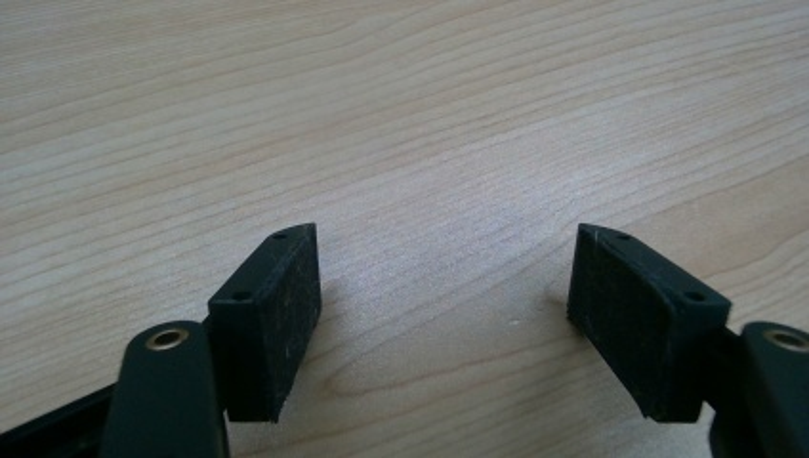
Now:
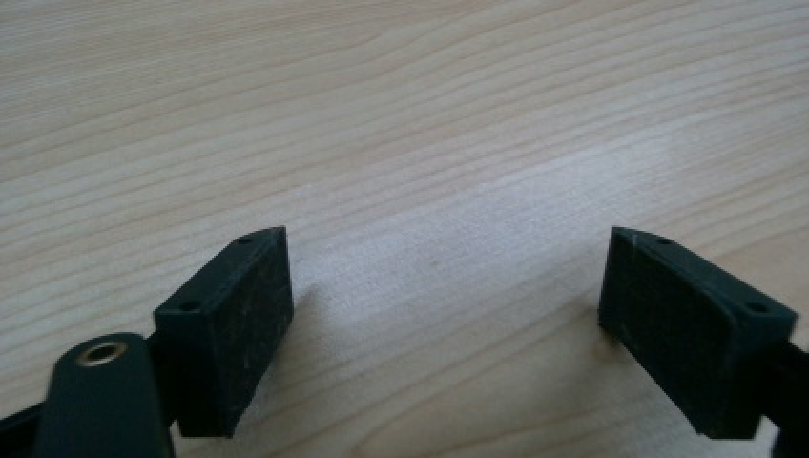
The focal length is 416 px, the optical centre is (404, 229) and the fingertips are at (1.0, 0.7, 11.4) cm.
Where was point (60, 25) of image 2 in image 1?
[48, 14]
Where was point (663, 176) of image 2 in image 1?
[611, 144]
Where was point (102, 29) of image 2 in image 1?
[88, 18]
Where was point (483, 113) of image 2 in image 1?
[448, 90]
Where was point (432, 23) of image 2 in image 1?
[402, 12]
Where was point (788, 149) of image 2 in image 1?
[724, 119]
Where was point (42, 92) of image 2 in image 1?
[32, 75]
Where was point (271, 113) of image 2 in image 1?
[251, 92]
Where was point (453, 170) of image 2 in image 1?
[420, 140]
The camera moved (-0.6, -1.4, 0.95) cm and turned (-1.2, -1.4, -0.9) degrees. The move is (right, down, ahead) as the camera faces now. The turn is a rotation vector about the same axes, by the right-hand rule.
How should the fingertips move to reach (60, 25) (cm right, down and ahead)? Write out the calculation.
Match in image 1: (48, 14)
Lens distortion: small
Without the rotation = (48, 14) rotated by (1.2, 1.4, 0.9) degrees = (65, 2)
Parallax in y = 2 - 25 = -23 px
Pixels from centre = 2 - 229 = -227 px
Depth = (focal length * move down - pixels from centre * move ahead) / parallax = (416 * (-1.4) - (-227) * 0.95) / (-23) = (-582.4 - (-215.65)) / (-23) = -366.75 / (-23) = 15.9 cm
Right of the camera: about -13.3 cm
Down from the camera: about -7.9 cm
Offset = (right, down, depth) - fingertips = (-13.3, -7.9, 15.9) - (1.0, 0.7, 11.4) = (-14.3, -8.6, 4.5) cm
Would the fingertips close on that exact spot? no
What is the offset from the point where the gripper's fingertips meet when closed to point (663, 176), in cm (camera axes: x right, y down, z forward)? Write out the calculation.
Match in image 1: (611, 144)
Lens distortion: small
Without the rotation = (611, 144) rotated by (1.2, 1.4, 0.9) degrees = (626, 137)
Parallax in y = 137 - 176 = -39 px
Pixels from centre = 137 - 229 = -92 px
Depth = (focal length * move down - pixels from centre * move ahead) / parallax = (416 * (-1.4) - (-92) * 0.95) / (-39) = (-582.4 - (-87.4)) / (-39) = -495 / (-39) = 12.7 cm
Right of the camera = (x - centre x) * depth / focal length = (663 - 404) * 12.7 / 416 = 7.9 cm
Down from the camera = (y - centre y) * depth / focal length = (176 - 229) * 12.7 / 416 = -1.6 cm
Offset = (right, down, depth) - fingertips = (7.9, -1.6, 12.7) - (1.0, 0.7, 11.4) = (6.9, -2.3, 1.3) cm
Would the fingertips close on that exact spot? no
